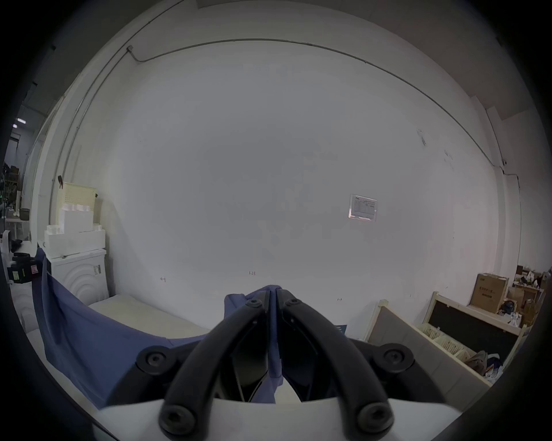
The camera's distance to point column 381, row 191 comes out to 1017 mm.
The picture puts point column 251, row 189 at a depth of 987 mm.
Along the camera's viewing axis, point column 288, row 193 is 994 mm out.
